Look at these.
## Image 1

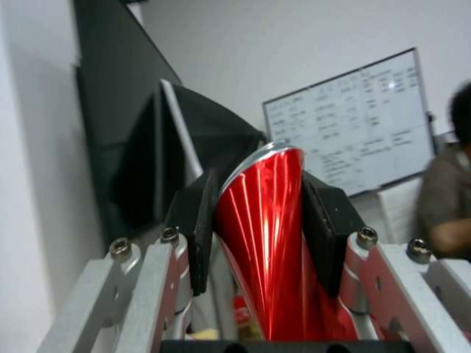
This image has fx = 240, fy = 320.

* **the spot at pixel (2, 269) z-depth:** 2 feet
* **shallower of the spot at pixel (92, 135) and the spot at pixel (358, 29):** the spot at pixel (92, 135)
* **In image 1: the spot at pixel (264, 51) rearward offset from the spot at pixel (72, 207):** 6 feet
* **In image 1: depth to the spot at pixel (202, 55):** 8 feet
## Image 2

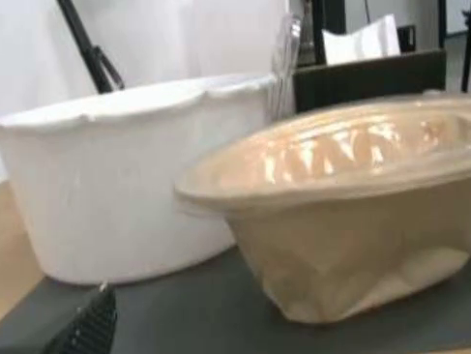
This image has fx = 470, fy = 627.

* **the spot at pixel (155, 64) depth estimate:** 3 feet
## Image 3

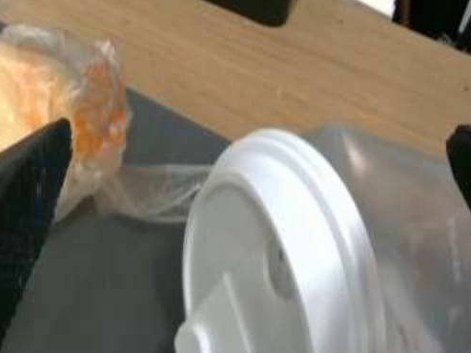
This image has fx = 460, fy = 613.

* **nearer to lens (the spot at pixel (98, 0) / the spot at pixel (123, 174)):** the spot at pixel (123, 174)
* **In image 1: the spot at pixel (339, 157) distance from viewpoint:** 7 feet
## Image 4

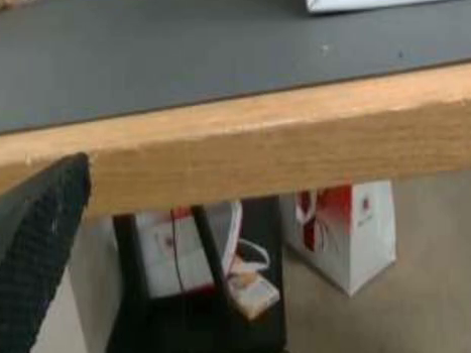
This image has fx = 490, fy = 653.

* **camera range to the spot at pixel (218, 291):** 4 feet
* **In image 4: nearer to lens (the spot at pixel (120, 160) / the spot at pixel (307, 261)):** the spot at pixel (120, 160)
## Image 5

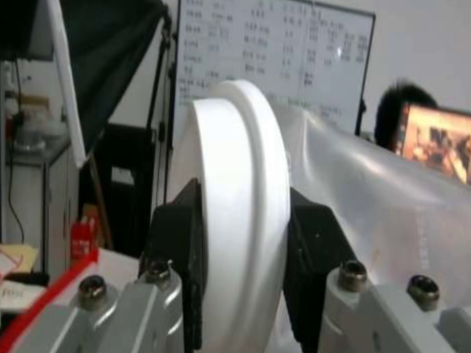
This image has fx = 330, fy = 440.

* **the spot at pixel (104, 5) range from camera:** 3 feet
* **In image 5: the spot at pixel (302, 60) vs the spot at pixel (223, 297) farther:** the spot at pixel (302, 60)
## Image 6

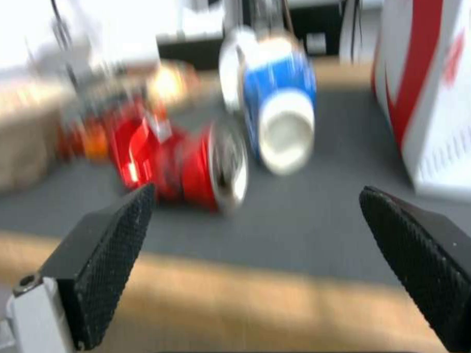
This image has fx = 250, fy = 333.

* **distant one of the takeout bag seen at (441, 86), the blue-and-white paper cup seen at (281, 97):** the blue-and-white paper cup
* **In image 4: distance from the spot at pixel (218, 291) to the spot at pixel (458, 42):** 3 feet
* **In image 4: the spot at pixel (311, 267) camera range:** 5 feet
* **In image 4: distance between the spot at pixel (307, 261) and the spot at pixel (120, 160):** 4 feet
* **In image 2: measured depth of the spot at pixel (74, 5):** 3 feet
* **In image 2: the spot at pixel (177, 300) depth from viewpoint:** 1 foot
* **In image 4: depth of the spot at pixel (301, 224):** 5 feet
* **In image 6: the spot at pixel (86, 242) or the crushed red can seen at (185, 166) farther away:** the crushed red can seen at (185, 166)
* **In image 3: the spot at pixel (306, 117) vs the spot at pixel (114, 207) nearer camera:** the spot at pixel (114, 207)
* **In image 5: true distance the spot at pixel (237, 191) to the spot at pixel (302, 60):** 8 feet
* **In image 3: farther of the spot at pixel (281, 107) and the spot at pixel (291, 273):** the spot at pixel (281, 107)
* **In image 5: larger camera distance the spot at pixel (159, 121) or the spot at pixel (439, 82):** the spot at pixel (439, 82)
